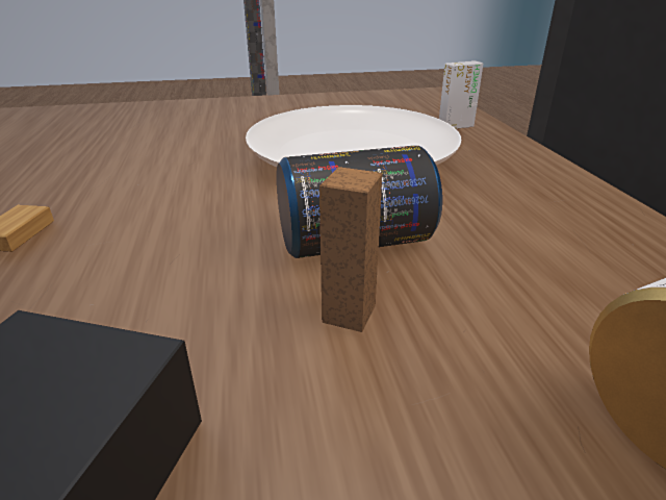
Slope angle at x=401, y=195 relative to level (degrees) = 63
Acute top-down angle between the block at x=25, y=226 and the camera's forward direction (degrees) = 8
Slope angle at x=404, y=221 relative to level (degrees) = 86
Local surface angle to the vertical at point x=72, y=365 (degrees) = 90
